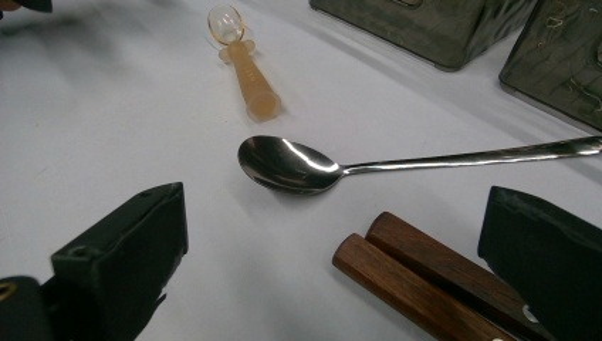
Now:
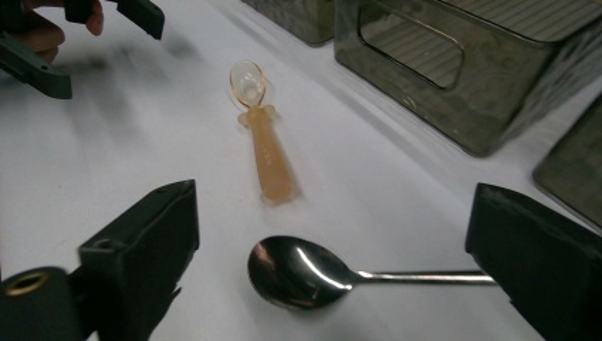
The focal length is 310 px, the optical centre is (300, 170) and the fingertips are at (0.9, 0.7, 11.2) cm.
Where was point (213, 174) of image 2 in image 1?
[197, 102]
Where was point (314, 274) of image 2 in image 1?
[303, 162]
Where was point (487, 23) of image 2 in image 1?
out of view
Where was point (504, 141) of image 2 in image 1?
[471, 55]
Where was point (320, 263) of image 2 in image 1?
[308, 157]
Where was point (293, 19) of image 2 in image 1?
out of view
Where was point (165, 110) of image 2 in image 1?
[147, 52]
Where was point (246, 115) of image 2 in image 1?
[227, 50]
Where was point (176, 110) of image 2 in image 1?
[157, 53]
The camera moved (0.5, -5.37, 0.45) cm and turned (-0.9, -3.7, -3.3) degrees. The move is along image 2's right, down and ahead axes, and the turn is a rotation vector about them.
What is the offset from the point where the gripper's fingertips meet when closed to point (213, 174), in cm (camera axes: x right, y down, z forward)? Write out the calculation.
Same point in image 1: (197, 102)
Lens distortion: small
With the camera's turn undone = (197, 102) rotated by (0.9, 3.7, 3.3) degrees = (223, 93)
Disparity in y = 93 − 174 = -81 px
Pixels from centre = 93 − 170 = -77 px
Depth = (focal length × move down − pixels from centre × move ahead) ÷ disparity = (310 × (-5.37) − (-77) × 0.45) ÷ (-81) = (-1664.7 − (-34.65)) ÷ (-81) = -1630.05 ÷ (-81) = 20.1 cm
Right of the camera = (x − centre x) × depth ÷ focal length = (213 − 300) × 20.1 ÷ 310 = -5.6 cm
Down from the camera = (y − centre y) × depth ÷ focal length = (174 − 170) × 20.1 ÷ 310 = 0.3 cm
From the fingertips = (right, down, depth) − fingertips = (-5.6, 0.3, 20.1) − (0.9, 0.7, 11.2) = (-6.5, -0.4, 8.9) cm
Is that point where the fingertips would close? no
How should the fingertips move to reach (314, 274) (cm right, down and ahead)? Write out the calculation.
Same point in image 1: (303, 162)
Lens distortion: small
With the camera's turn undone = (303, 162) rotated by (0.9, 3.7, 3.3) degrees = (324, 158)
Disparity in y = 158 − 274 = -116 px
Pixels from centre = 158 − 170 = -12 px
Depth = (focal length × move down − pixels from centre × move ahead) ÷ disparity = (310 × (-5.37) − (-12) × 0.45) ÷ (-116) = (-1664.7 − (-5.4)) ÷ (-116) = -1659.3 ÷ (-116) = 14.3 cm
Right of the camera = (x − centre x) × depth ÷ focal length = (314 − 300) × 14.3 ÷ 310 = 0.6 cm
Down from the camera = (y − centre y) × depth ÷ focal length = (274 − 170) × 14.3 ÷ 310 = 4.8 cm
From the fingertips = (right, down, depth) − fingertips = (0.6, 4.8, 14.3) − (0.9, 0.7, 11.2) = (-0.3, 4.1, 3.1) cm
Is that point where the fingertips would close? no
